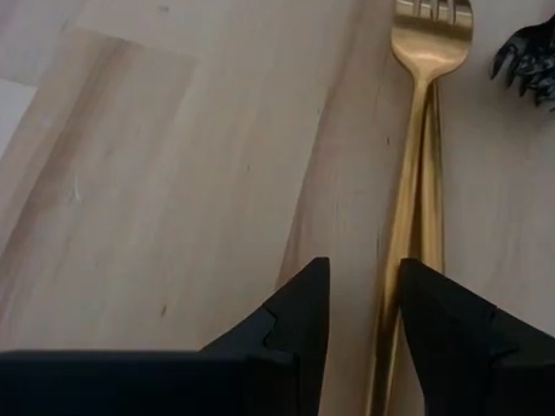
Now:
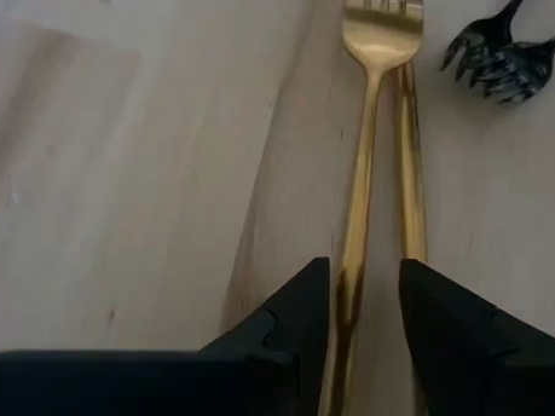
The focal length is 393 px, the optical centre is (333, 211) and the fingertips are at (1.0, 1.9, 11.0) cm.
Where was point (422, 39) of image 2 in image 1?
[471, 46]
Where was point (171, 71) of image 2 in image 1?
[223, 76]
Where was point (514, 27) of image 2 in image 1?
out of view
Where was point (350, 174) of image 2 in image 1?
[395, 180]
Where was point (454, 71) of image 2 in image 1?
[503, 79]
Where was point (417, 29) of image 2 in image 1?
[466, 37]
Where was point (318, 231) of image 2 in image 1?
[364, 235]
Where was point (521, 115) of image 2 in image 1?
out of view
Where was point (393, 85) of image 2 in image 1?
[441, 91]
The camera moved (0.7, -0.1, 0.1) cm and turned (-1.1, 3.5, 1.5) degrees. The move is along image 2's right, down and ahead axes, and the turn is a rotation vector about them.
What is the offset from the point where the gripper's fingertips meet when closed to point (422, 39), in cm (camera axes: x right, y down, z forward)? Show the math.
Match in image 1: (471, 46)
Lens distortion: small
Corrected for the turn = (471, 46) rotated by (1.1, -3.5, -1.5) degrees = (441, 37)
Parallax in x = 441 − 422 = 19 px
Pixels from centre = 441 − 333 = 108 px
Depth = (focal length × move right − pixels from centre × move ahead) / parallax = (393 × 0.7 − 108 × 0.1) / 19 = (275.1 − 10.8) / 19 = 264.3 / 19 = 13.9 cm
Right of the camera = (x − centre x) × depth / focal length = (422 − 333) × 13.9 / 393 = 3.1 cm
Down from the camera = (y − centre y) × depth / focal length = (39 − 211) × 13.9 / 393 = -6.1 cm
Offset = (right, down, depth) − fingertips = (3.1, -6.1, 13.9) − (1.0, 1.9, 11.0) = (2.1, -8.0, 2.9) cm
Between the fingers? no
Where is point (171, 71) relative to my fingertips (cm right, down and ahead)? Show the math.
Match in image 1: (223, 76)
Lens distortion: small
Corrected for the turn = (223, 76) rotated by (1.1, -3.5, -1.5) degrees = (192, 68)
Parallax in x = 192 − 171 = 21 px
Pixels from centre = 192 − 333 = -141 px
Depth = (focal length × move right − pixels from centre × move ahead) / parallax = (393 × 0.7 − (-141) × 0.1) / 21 = (275.1 − (-14.1)) / 21 = 289.2 / 21 = 13.8 cm
Right of the camera = (x − centre x) × depth / focal length = (171 − 333) × 13.8 / 393 = -5.7 cm
Down from the camera = (y − centre y) × depth / focal length = (71 − 211) × 13.8 / 393 = -4.9 cm
Offset = (right, down, depth) − fingertips = (-5.7, -4.9, 13.8) − (1.0, 1.9, 11.0) = (-6.7, -6.8, 2.8) cm
Between the fingers? no
